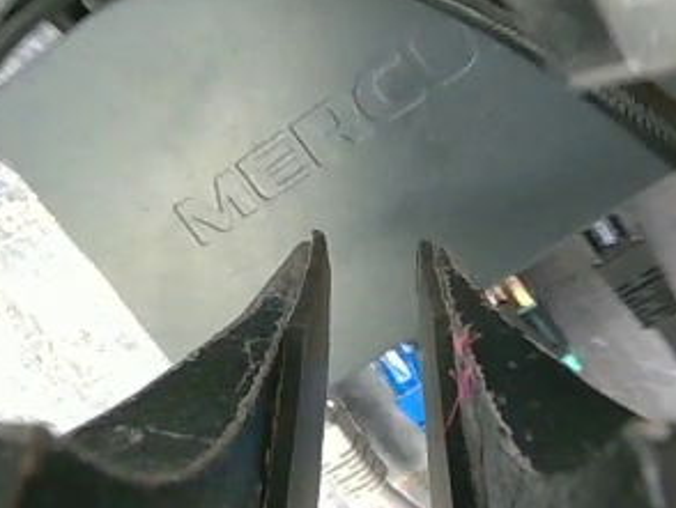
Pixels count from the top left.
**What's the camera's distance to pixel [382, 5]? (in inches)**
7.2 in

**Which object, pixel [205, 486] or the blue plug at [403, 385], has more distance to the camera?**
The blue plug at [403, 385]

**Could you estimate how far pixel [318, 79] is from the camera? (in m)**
0.189 m

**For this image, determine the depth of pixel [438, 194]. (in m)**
0.195 m

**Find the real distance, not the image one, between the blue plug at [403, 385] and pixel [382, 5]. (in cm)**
9.5 cm

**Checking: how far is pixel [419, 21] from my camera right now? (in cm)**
18.2 cm

